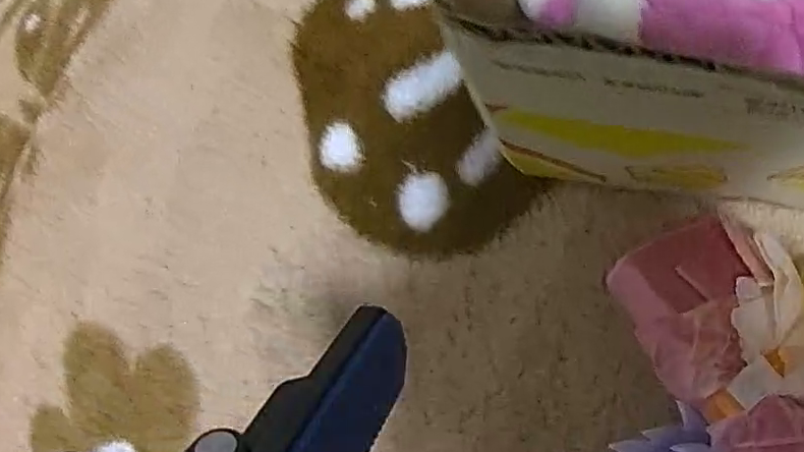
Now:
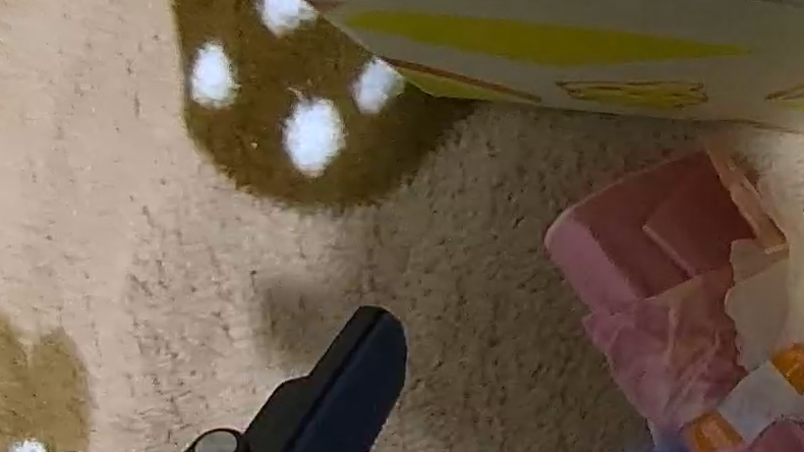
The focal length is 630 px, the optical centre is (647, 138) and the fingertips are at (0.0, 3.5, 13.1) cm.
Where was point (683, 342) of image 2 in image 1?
[704, 343]
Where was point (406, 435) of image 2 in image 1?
[488, 430]
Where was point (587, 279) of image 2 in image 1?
[637, 303]
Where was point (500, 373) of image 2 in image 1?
[565, 381]
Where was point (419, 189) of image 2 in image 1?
[508, 243]
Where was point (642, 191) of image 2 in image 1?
[675, 245]
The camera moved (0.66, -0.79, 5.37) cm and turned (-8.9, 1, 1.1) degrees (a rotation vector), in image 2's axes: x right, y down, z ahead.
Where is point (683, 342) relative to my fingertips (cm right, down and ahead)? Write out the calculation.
Same point in image 1: (704, 343)
Lens distortion: small
With the camera's turn undone = (704, 343) rotated by (8.9, -1, -1.1) degrees = (694, 238)
Parallax in y = 238 − 342 = -104 px
Pixels from centre = 238 − 138 = 100 px
Depth = (focal length × move down − pixels from centre × move ahead) ÷ parallax = (630 × (-0.79) − 100 × 5.37) ÷ (-104) = (-497.7 − 537) ÷ (-104) = -1034.7 ÷ (-104) = 9.9 cm
Right of the camera ≈ 0.6 cm
Down from the camera ≈ 3.4 cm
Offset = (right, down, depth) − fingertips = (0.6, 3.4, 9.9) − (0.0, 3.5, 13.1) = (0.6, -0.1, -3.2) cm
If I closed now, would that point be between the fingertips? maybe
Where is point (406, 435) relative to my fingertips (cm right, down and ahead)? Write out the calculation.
Same point in image 1: (488, 430)
Lens distortion: significant, but it mostly cancels in the depth
With the camera's turn undone = (488, 430) rotated by (8.9, -1, -1.1) degrees = (490, 322)
Parallax in y = 322 − 435 = -113 px
Pixels from centre = 322 − 138 = 184 px
Depth = (focal length × move down − pixels from centre × move ahead) ÷ parallax = (630 × (-0.79) − 184 × 5.37) ÷ (-113) = (-497.7 − 988.08) ÷ (-113) = -1485.78 ÷ (-113) = 13.1 cm
Right of the camera ≈ -5.8 cm
Down from the camera ≈ 7.1 cm
Offset = (right, down, depth) − fingertips = (-5.8, 7.1, 13.1) − (0.0, 3.5, 13.1) = (-5.8, 3.6, 0.0) cm
If I closed now, would that point be between the fingertips? no
